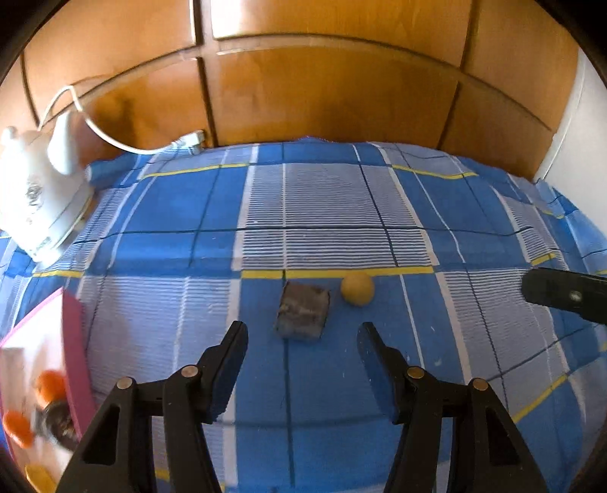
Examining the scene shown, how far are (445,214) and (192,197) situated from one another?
284 mm

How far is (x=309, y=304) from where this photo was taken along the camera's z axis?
0.132 meters

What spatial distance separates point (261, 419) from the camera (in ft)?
0.387

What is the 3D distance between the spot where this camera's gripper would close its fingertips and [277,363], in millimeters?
34

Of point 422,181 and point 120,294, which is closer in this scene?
point 120,294

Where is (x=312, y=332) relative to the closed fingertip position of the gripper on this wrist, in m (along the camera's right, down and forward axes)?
(0.006, 0.004, 0.000)

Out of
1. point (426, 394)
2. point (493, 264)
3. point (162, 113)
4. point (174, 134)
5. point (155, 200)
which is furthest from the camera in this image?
point (174, 134)

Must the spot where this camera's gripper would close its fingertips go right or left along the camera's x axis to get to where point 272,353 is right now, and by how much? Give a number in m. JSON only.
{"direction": "left", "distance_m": 0.019}

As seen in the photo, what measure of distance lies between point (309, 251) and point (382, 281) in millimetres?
65

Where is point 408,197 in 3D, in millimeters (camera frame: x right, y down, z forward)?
(121, -77, 239)

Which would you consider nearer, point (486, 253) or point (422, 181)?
point (486, 253)

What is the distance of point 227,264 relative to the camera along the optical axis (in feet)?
0.594

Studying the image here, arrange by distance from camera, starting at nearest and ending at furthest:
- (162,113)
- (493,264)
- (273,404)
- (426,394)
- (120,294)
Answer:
(426,394), (273,404), (120,294), (493,264), (162,113)

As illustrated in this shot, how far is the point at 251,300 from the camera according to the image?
16.5cm

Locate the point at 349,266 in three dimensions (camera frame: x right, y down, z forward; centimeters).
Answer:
(3.8, 0.1, 18.5)

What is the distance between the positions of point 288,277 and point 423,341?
0.114m

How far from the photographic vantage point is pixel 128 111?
0.742 feet

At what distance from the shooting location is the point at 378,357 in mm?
85

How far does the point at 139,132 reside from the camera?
0.262 m

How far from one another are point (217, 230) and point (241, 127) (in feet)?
0.661

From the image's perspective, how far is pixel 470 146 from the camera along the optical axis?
32.1 cm

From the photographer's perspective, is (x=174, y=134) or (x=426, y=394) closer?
(x=426, y=394)

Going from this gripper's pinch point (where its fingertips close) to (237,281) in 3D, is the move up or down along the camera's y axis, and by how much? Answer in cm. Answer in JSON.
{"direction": "up", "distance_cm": 2.2}

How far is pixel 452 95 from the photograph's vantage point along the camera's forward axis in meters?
0.246

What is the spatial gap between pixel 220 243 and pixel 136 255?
8.6cm

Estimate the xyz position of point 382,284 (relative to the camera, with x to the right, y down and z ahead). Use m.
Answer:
(0.064, 0.015, 0.177)

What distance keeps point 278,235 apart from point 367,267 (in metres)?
0.080
